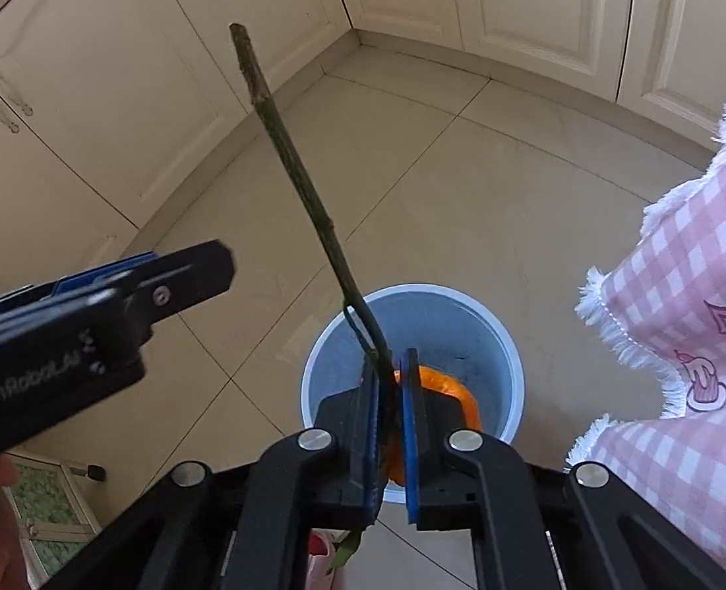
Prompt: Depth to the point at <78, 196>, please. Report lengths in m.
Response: 0.768

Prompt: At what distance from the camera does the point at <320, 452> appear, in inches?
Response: 3.0

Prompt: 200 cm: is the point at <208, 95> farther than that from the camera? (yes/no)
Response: No

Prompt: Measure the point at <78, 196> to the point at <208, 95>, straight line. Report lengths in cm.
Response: 41.0

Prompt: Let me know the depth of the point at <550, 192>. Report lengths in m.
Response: 0.753

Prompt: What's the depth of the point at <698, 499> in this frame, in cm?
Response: 9.7

